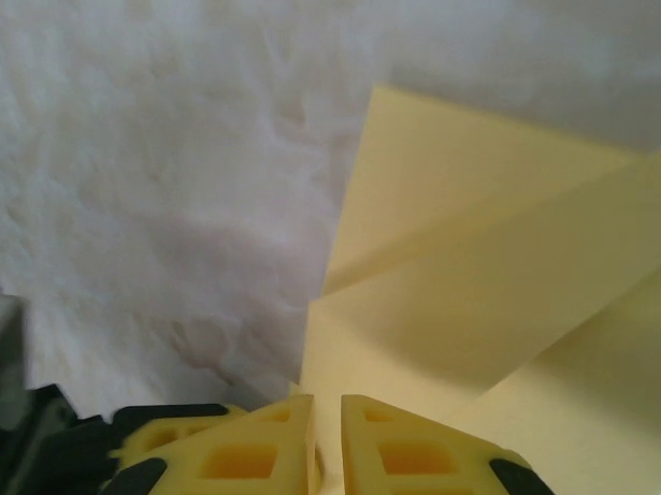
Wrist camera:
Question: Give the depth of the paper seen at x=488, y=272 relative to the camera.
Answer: 10.5 cm

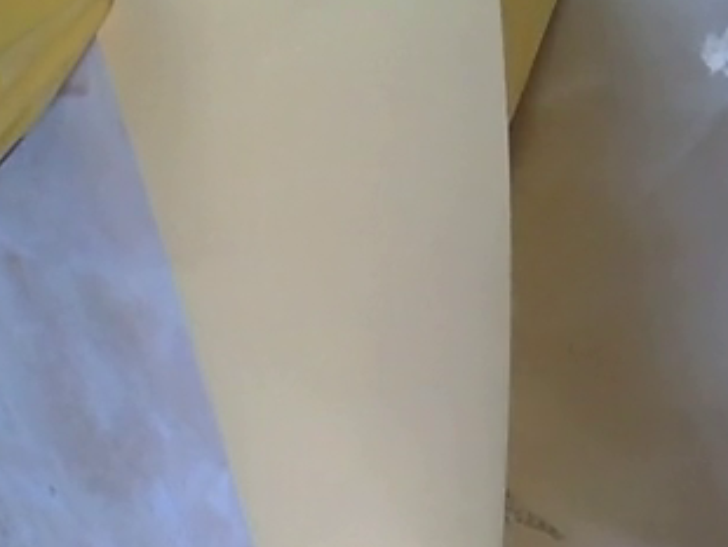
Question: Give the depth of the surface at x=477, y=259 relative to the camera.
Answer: 10.9 cm

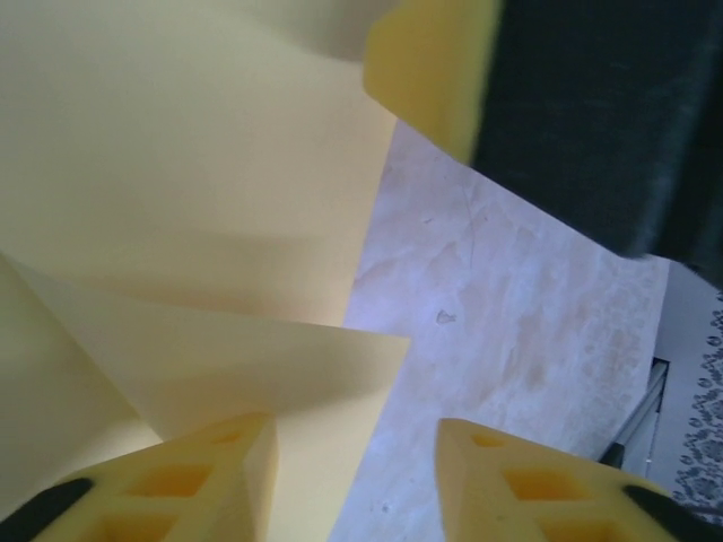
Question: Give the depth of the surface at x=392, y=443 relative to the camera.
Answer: 17.0 cm

